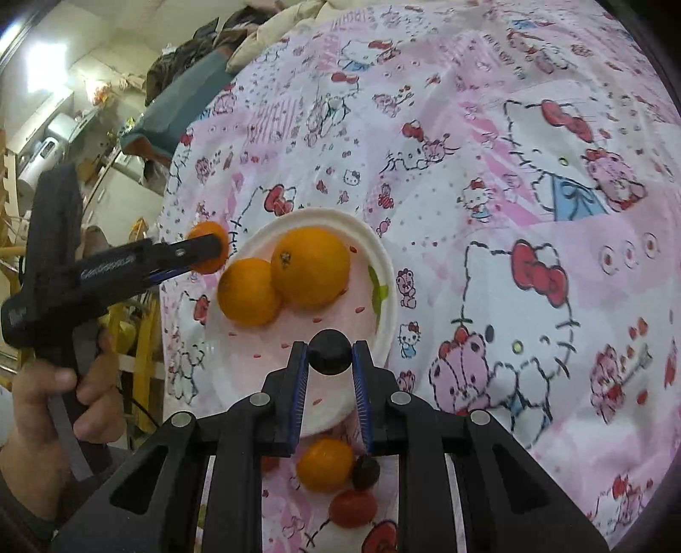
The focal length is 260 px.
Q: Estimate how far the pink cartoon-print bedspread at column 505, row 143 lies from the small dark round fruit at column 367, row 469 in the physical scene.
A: 10.5 in
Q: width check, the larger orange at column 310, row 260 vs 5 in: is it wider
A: no
